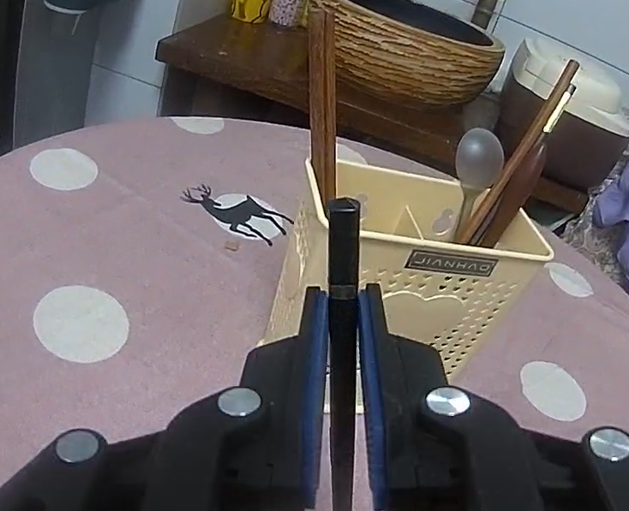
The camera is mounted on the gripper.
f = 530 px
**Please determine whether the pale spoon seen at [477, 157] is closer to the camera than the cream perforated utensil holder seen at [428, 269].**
Nope.

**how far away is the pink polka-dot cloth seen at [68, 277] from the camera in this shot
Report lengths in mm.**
Maybe 373 mm.

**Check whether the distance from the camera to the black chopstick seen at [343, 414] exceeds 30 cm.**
Nope.

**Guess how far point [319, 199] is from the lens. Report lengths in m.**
It's about 0.270 m away.

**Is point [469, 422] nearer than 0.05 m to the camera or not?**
Nope.

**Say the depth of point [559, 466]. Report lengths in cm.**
I'd estimate 7.1 cm.

